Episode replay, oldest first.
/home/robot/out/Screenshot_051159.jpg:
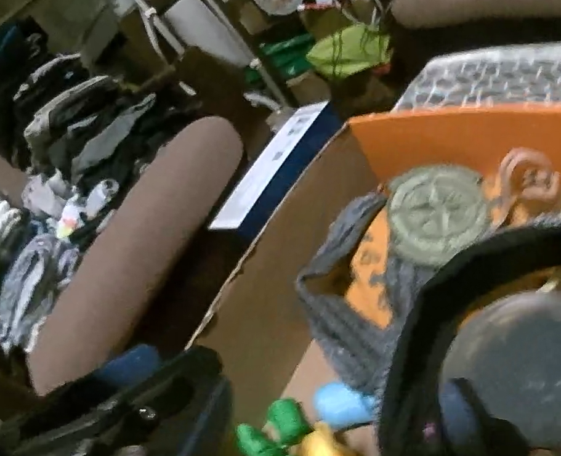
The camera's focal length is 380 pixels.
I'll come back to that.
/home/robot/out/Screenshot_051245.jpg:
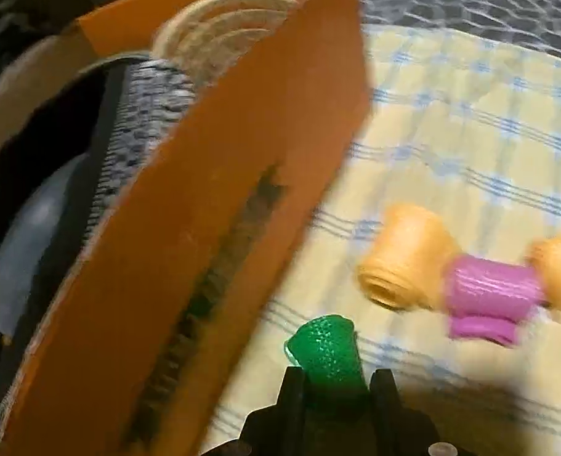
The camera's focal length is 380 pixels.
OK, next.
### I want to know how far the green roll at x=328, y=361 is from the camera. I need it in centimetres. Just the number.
11.5

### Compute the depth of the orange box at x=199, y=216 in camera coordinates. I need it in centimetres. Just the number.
9.3

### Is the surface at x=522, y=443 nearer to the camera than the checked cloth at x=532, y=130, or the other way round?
surface at x=522, y=443

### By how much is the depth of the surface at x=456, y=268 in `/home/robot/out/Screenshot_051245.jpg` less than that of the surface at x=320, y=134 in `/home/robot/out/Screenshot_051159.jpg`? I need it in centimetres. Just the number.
74.5

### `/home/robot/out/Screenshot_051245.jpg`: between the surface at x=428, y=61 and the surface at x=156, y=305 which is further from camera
surface at x=428, y=61

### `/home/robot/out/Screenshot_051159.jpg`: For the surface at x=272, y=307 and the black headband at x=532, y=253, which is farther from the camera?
surface at x=272, y=307

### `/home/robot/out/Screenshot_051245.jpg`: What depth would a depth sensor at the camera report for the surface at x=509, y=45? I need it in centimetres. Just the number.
21.3

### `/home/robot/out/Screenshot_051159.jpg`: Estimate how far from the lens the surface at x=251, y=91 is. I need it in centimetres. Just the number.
120.4

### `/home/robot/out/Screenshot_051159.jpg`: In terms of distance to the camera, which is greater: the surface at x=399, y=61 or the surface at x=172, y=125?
surface at x=399, y=61

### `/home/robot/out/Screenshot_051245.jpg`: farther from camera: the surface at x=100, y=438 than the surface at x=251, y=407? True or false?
false

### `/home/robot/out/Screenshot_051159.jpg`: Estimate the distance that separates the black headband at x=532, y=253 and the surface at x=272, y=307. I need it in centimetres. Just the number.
16.8

